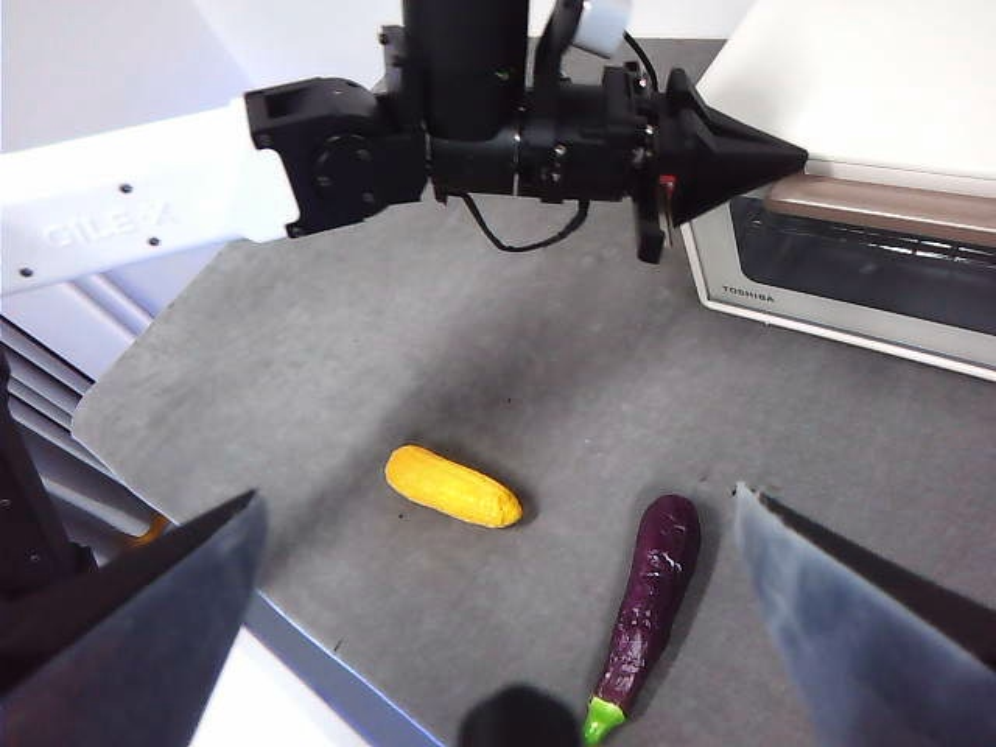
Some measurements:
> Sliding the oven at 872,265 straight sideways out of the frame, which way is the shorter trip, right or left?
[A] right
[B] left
[A]
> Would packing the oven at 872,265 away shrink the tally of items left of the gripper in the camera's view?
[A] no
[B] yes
[A]
